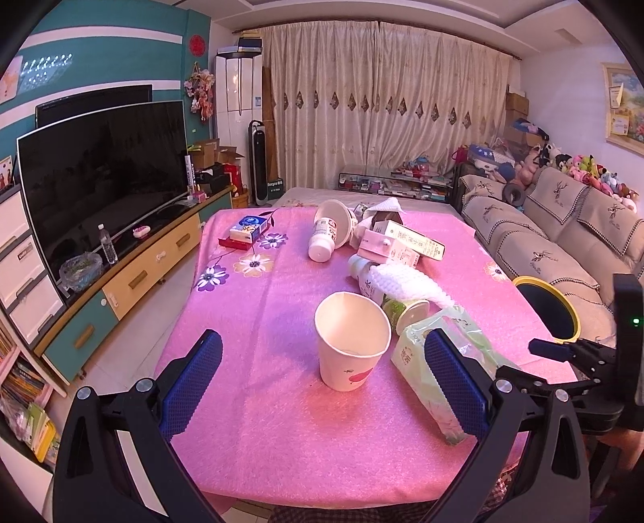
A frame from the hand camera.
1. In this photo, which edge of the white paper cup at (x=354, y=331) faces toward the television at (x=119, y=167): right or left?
left
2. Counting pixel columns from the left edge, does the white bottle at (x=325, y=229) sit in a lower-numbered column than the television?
no
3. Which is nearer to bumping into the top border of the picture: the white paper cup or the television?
the television
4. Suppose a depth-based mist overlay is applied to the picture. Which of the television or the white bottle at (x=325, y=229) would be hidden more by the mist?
the television
